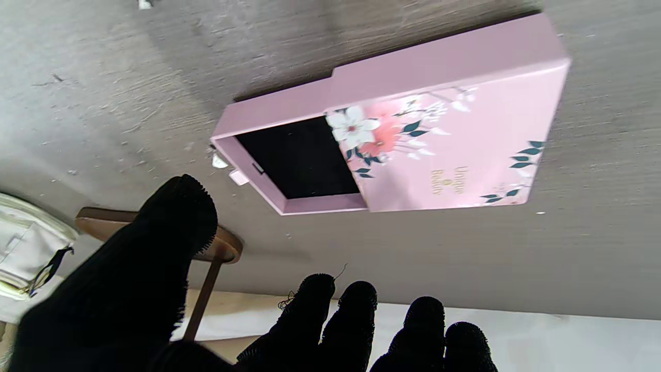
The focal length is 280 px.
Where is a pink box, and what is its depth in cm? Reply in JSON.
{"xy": [437, 109], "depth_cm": 11.7}
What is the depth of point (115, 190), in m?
0.31
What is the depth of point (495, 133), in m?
0.12
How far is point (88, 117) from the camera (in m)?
0.21
